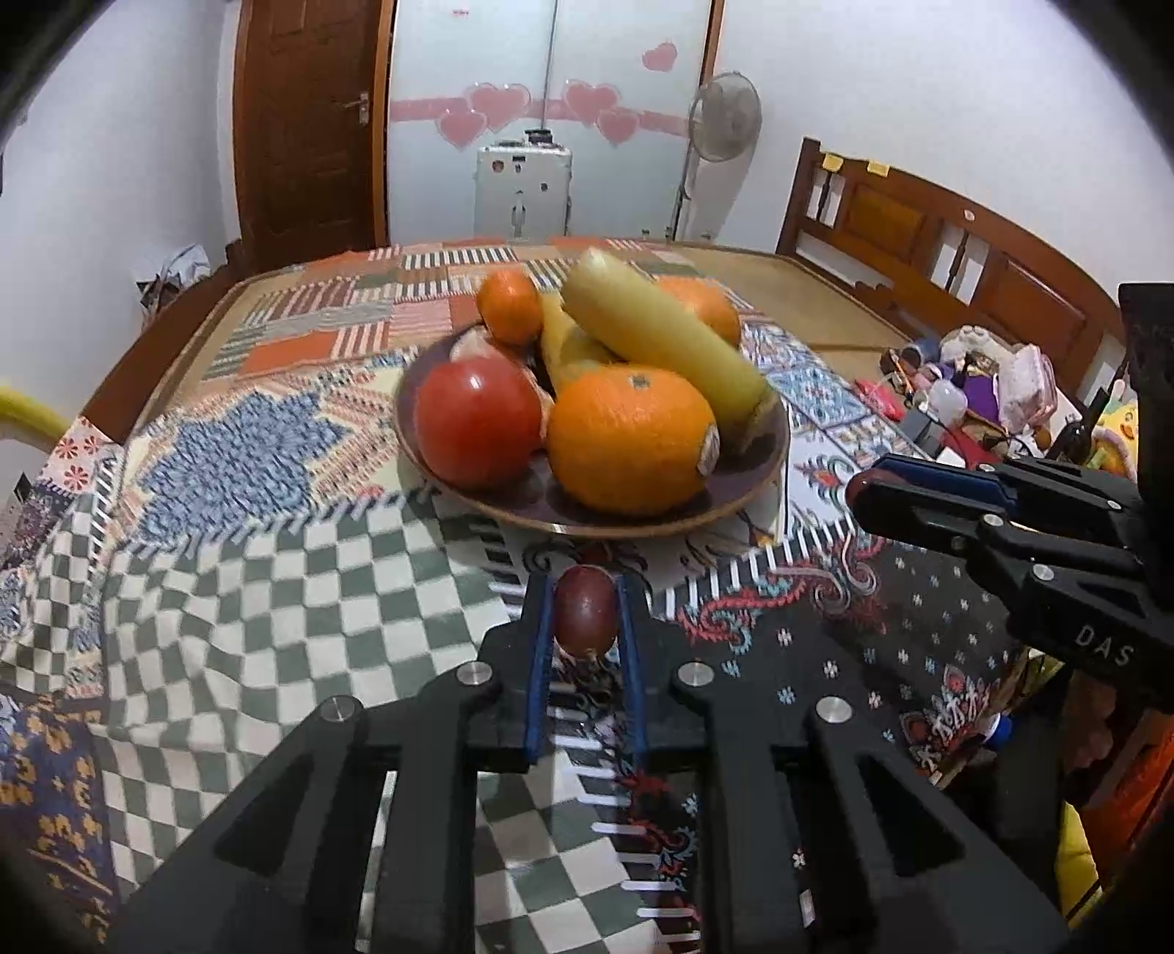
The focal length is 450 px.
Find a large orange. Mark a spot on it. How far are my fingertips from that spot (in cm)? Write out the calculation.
Where the fingertips would meet: at (587, 590), depth ≈ 13.1 cm
Large orange: at (629, 435), depth ≈ 14.3 cm
Ahead = object depth − fingertip depth = 14.3 − 13.1 = 1.2 cm
Right of the fingertips ≈ 1.3 cm
Down from the fingertips ≈ -4.7 cm
Distance = √(ahead² + right² + down²) = √(1.2² + 1.3² + (-4.7)²) = 5.0 cm
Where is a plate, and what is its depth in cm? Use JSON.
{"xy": [536, 501], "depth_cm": 16.9}
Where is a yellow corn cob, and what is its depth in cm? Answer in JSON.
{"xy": [613, 303], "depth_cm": 18.2}
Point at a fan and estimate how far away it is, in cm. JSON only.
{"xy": [727, 107], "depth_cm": 126.7}
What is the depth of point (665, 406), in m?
0.148
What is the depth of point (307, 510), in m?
0.173
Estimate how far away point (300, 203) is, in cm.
179.9
